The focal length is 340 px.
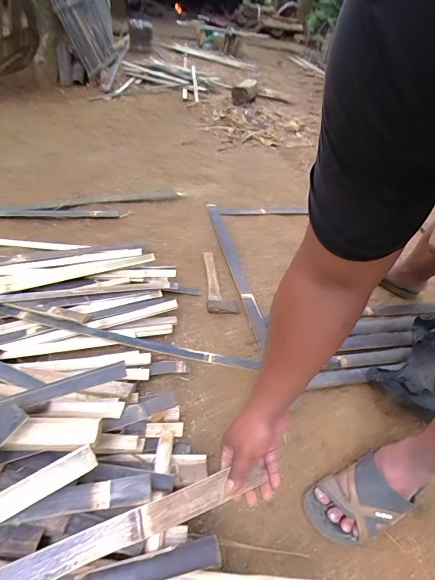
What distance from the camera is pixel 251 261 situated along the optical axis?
3.748 feet

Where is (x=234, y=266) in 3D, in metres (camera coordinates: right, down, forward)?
(0.054, -0.075, 1.113)

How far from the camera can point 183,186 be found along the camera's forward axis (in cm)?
148.1

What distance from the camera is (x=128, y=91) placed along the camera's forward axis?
8.169ft

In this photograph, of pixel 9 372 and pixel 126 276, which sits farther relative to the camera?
pixel 126 276

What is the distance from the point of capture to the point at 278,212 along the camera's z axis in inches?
53.44

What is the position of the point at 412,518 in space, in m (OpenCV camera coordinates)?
(0.360, 0.422, 0.635)

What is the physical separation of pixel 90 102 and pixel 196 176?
4.464 ft

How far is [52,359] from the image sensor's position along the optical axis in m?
0.765

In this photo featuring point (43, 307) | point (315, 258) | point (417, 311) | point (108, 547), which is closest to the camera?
point (315, 258)

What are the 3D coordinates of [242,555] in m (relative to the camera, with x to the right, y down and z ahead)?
(0.042, 0.434, 0.563)

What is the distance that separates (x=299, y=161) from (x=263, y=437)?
1567mm

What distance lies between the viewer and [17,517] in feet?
1.472

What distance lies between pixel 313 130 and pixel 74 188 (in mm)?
1396

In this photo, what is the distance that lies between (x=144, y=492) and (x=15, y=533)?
18.9 cm

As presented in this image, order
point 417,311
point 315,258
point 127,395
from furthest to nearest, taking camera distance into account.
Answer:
1. point 417,311
2. point 127,395
3. point 315,258

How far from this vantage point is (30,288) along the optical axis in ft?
2.915

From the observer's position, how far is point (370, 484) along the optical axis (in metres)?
0.624

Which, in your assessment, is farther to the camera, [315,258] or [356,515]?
[356,515]

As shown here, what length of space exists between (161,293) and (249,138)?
128.2 cm

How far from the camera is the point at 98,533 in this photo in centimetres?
44.3

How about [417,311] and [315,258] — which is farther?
[417,311]

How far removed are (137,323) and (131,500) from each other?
0.433m
